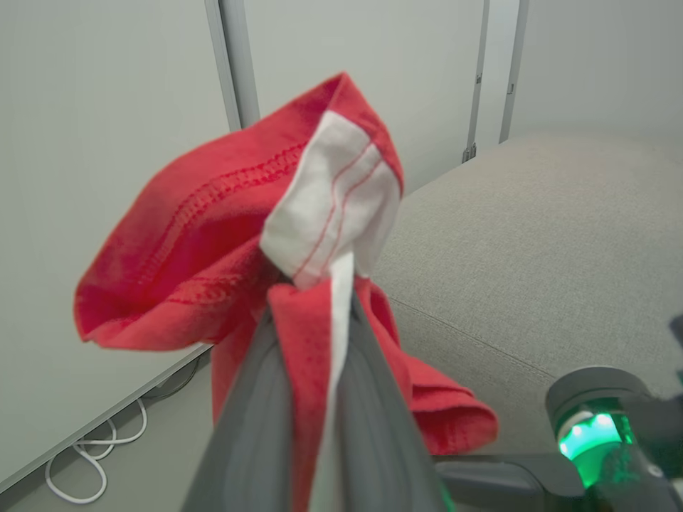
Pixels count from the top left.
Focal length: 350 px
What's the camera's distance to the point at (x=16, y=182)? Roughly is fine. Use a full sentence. In camera coordinates, the point at (x=16, y=182) has a depth of 43cm.
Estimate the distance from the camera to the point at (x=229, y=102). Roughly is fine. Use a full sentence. In this image, the depth of the point at (x=229, y=102) is roughly 63cm.
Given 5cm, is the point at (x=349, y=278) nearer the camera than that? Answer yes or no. No
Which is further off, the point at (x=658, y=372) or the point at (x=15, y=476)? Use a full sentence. Given the point at (x=658, y=372) and the point at (x=15, y=476), the farther one from the lens is the point at (x=15, y=476).
